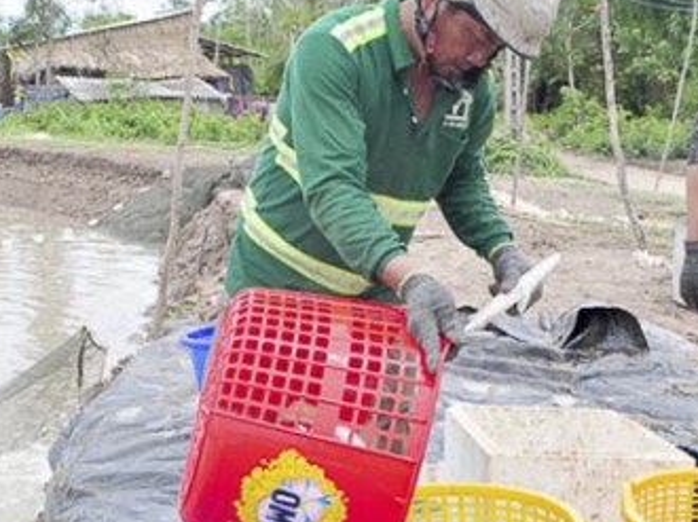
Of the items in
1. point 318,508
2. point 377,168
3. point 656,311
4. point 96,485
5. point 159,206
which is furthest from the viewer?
point 159,206

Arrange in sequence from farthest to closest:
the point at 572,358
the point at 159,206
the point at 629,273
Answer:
the point at 159,206 → the point at 629,273 → the point at 572,358

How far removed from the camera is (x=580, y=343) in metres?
5.27

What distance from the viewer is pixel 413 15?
198cm

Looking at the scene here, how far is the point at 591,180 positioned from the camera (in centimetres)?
1865

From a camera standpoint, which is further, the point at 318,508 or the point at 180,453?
the point at 180,453

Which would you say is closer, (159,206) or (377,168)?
(377,168)

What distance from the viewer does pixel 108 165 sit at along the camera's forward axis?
1884cm

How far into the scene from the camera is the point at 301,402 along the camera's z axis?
1.67 metres

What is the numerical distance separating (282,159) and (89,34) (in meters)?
30.6

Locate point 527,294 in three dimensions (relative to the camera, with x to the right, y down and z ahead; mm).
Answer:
(312, 60, 1919)

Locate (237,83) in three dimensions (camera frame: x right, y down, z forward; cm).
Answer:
(-361, -576, 3503)

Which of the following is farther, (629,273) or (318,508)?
(629,273)

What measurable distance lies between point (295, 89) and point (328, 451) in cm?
71

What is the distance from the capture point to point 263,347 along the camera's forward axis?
1721 millimetres

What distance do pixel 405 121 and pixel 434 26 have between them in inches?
8.2

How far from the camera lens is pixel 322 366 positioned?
1700 mm

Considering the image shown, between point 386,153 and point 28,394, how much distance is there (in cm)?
430

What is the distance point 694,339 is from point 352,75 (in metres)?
4.85

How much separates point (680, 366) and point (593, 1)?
71.4ft

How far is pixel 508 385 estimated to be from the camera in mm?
4720

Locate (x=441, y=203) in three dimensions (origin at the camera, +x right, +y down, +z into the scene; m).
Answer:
(0.20, -0.12, 2.40)

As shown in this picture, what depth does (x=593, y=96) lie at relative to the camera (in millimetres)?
29274
